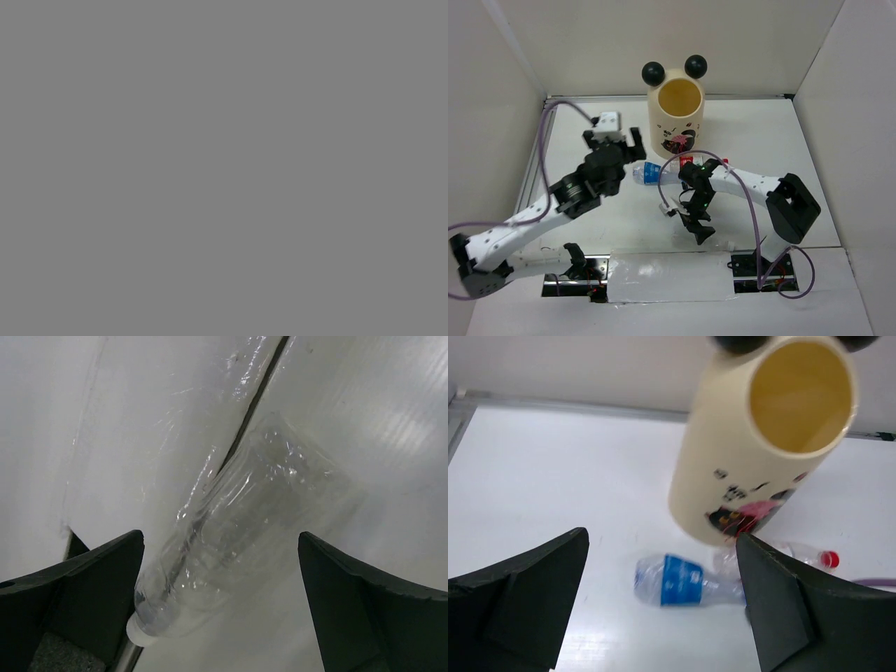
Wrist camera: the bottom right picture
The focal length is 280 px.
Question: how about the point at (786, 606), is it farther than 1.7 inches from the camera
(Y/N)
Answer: Y

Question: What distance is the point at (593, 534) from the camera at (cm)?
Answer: approx. 49.6 centimetres

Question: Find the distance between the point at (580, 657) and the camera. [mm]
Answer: approx. 396 millimetres

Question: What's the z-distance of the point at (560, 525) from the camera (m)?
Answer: approx. 0.497 metres

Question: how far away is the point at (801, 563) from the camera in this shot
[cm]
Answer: approx. 9.8 centimetres

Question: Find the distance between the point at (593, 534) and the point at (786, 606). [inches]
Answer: approx. 17.6 inches

